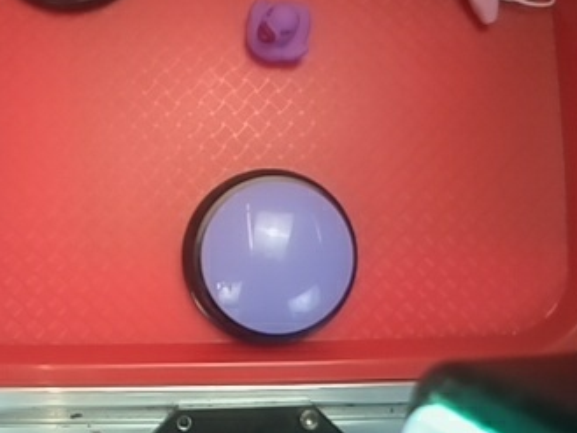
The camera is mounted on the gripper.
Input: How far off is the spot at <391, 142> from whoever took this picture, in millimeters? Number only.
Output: 322
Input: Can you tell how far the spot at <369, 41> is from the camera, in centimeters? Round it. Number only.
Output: 33
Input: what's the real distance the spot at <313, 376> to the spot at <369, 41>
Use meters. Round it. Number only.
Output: 0.18
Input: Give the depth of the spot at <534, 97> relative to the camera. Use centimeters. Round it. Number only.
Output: 34
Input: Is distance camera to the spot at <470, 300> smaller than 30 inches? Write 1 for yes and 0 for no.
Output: 1
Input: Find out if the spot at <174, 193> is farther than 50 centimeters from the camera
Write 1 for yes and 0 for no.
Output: 0
